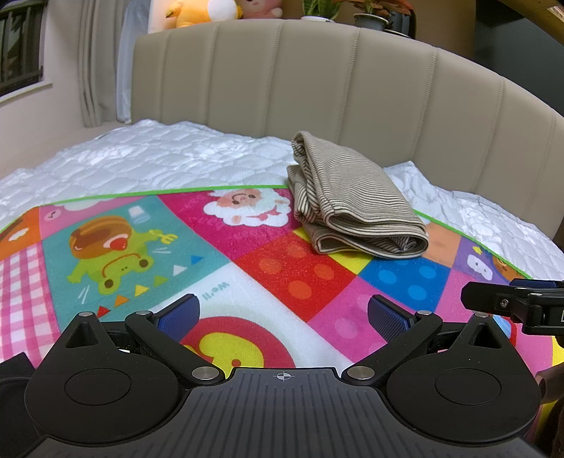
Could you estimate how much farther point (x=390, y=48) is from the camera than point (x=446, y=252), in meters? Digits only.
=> 0.124
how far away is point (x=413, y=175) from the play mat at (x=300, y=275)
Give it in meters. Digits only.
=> 0.384
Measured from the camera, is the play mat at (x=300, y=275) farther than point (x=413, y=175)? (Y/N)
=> N
